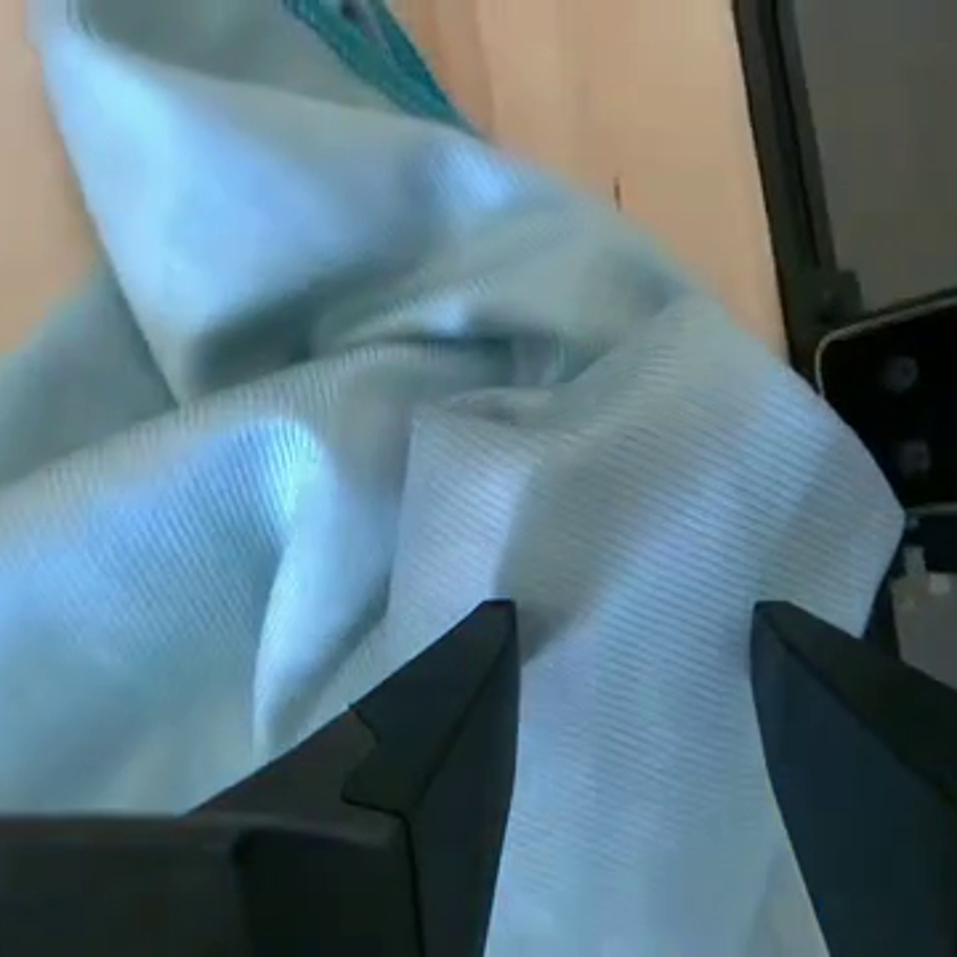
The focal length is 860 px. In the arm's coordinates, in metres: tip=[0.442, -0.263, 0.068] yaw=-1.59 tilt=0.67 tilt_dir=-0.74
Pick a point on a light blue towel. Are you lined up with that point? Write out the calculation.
Light blue towel: at (618, 543)
Spot straight below the gripper: (603, 635)
Offset right in the picture ≈ 0.002 m
Offset up in the picture ≈ 0.012 m
Picture right, in the arm's axes = (cos(yaw), sin(yaw)) = (cos(-1.59), sin(-1.59)) = (-0.019, -1.000)
Picture up, in the arm's axes = (-sin(yaw), cos(yaw)) = (1.000, -0.019)
Move = offset right × picture right + offset up × picture up = 0.002 × (-0.019, -1.000) + 0.012 × (1.000, -0.019) = (0.012, -0.002) m
Goal = tip + move = (0.442, -0.263) + (0.012, -0.002) = (0.454, -0.265) m
Length of the move = √(0.012² + (-0.002)²) = 0.012 m
Lined up (within 0.02 m)? 0.012 < 0.02, so yes
